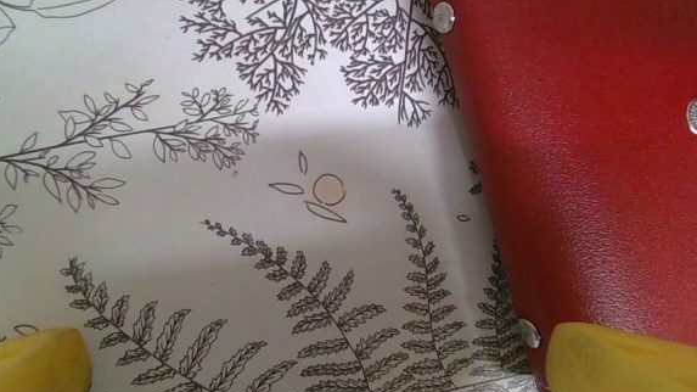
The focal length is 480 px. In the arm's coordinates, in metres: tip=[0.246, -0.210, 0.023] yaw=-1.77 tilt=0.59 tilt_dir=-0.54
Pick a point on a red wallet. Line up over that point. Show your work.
Red wallet: pixel (566, 11)
Going straight down, the gripper lands at: (309, 334)
Error right in the picture ≈ 0.053 m
Error up in the picture ≈ 0.068 m
Picture right, in the arm's axes = (cos(yaw), sin(yaw)) = (cos(-1.77), sin(-1.77)) = (-0.198, -0.980)
Picture up, in the arm's axes = (-sin(yaw), cos(yaw)) = (0.980, -0.198)
Move = error right × picture right + error up × picture up = 0.053 × (-0.198, -0.980) + 0.068 × (0.980, -0.198) = (0.056, -0.065) m
New position = tip + move = (0.246, -0.210) + (0.056, -0.065) = (0.302, -0.275) m
Length of the move = √(0.056² + (-0.065)²) = 0.086 m
Lined up before moving (within 0.02 m)? 0.086 ≥ 0.02, so no
